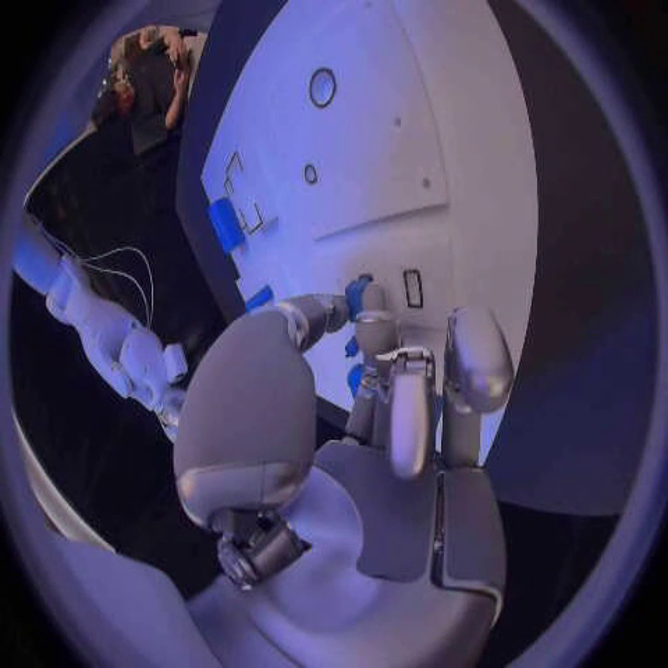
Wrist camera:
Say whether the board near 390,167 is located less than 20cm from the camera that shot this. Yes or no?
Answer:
yes
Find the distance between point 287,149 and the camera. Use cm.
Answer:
It's about 12.5cm away.
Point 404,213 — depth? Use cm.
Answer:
It's 10.6cm away.
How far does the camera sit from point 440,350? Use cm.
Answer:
13.9cm.
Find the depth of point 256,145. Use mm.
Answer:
Depth: 142mm.
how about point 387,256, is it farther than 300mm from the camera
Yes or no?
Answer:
no
